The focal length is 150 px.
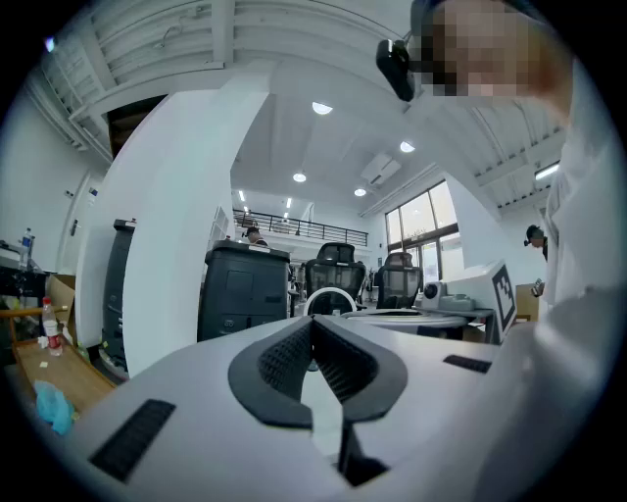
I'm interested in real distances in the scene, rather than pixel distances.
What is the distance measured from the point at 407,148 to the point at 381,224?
365.7 centimetres

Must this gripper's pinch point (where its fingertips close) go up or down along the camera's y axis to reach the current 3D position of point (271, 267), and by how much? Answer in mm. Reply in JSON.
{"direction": "down", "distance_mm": 73}

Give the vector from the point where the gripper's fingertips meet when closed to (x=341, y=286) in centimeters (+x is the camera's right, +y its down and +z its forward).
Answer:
(20.7, 23.9, 95.2)

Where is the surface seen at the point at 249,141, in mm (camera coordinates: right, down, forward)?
(-2263, -3808, 4405)

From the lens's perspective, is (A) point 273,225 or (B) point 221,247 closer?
(B) point 221,247

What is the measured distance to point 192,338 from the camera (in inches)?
18.10

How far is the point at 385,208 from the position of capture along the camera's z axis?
6.66m

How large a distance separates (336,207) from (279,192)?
9.241 ft

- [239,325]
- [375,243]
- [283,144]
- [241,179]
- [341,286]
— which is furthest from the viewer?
[375,243]

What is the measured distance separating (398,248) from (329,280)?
5990 millimetres

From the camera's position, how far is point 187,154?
16.53 inches

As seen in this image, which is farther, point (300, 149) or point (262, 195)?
point (262, 195)

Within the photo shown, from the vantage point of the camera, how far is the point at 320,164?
17.194ft

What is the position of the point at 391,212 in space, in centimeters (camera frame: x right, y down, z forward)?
(381.8, -170.3, 654.0)

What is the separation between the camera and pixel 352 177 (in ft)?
18.56

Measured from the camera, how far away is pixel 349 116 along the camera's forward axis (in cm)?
343.6

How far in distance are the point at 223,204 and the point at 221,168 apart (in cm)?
220.8

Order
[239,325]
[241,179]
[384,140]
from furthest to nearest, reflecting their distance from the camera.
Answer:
1. [241,179]
2. [384,140]
3. [239,325]

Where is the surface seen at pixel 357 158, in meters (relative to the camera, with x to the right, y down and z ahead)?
(1.635, -3.262, 4.799)

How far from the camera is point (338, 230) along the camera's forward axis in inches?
274.26

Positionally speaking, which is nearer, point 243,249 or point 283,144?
point 243,249

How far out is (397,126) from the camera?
10.993 feet

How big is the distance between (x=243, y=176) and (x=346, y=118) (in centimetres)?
468.6

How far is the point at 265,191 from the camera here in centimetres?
643.5

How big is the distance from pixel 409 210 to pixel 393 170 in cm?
184.1

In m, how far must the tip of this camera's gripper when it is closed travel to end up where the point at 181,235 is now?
0.53

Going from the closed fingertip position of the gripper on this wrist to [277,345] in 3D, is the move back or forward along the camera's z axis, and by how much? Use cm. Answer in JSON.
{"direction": "back", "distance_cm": 4.1}
